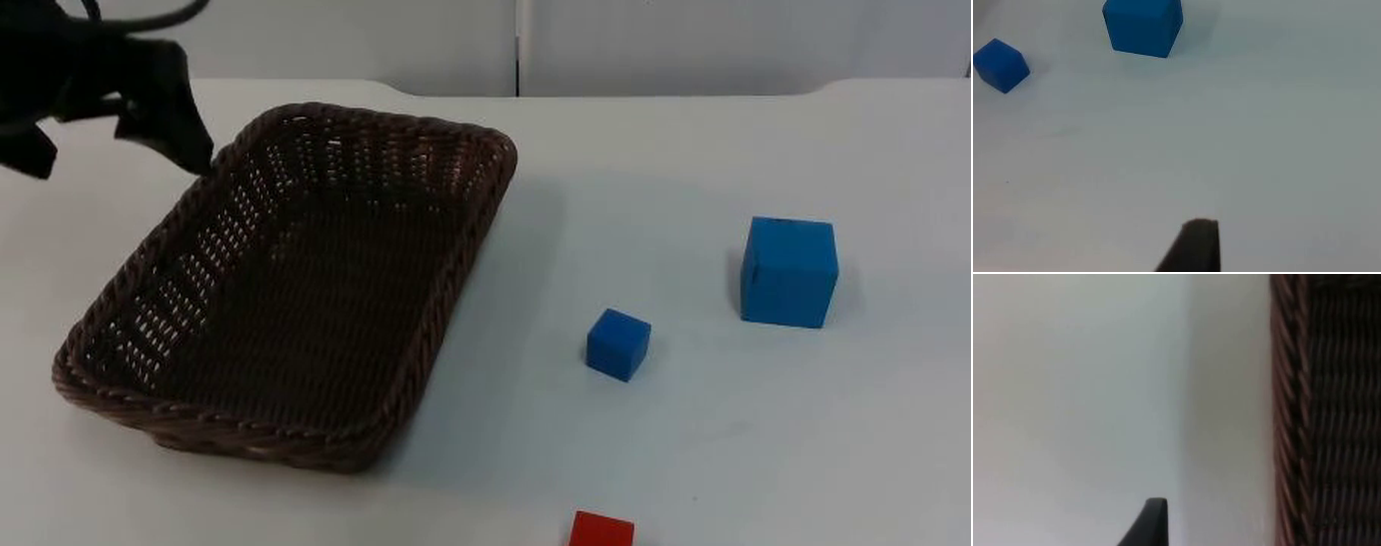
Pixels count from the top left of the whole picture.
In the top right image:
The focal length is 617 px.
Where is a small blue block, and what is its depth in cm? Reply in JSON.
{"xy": [999, 65], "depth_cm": 49.6}
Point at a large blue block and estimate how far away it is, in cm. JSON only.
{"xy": [1142, 15], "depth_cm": 49.6}
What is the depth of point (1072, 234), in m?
0.429
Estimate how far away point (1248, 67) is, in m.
0.523
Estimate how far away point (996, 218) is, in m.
0.438
